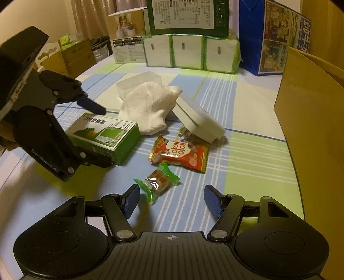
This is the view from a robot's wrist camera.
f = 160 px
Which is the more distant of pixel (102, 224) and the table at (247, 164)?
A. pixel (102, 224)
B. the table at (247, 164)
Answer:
B
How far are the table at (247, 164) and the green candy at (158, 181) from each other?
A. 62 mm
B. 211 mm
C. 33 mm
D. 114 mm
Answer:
D
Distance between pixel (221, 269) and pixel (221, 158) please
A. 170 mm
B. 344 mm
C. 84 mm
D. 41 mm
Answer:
A
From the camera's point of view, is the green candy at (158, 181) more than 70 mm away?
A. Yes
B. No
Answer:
A
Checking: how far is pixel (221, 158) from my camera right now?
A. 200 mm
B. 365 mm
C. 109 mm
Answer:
A
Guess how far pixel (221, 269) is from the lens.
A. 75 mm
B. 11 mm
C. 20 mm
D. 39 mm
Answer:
D
